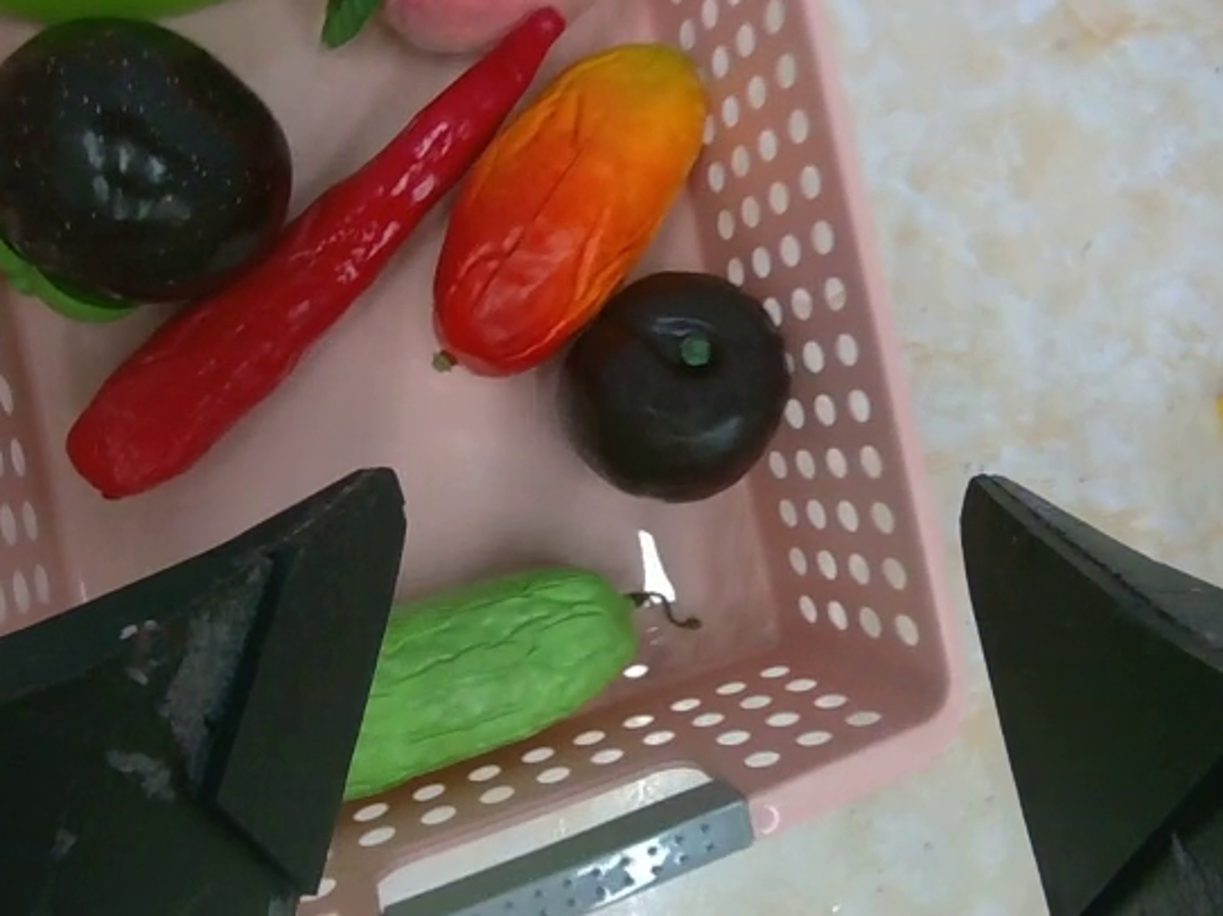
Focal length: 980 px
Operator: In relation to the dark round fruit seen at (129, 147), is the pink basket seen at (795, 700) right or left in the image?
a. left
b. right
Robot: b
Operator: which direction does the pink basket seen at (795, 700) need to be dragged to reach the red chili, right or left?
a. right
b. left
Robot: b
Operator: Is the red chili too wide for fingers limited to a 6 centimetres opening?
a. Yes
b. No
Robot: b
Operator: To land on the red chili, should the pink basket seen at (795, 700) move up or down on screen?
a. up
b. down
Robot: a
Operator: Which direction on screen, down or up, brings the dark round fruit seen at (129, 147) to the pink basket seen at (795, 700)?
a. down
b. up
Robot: a
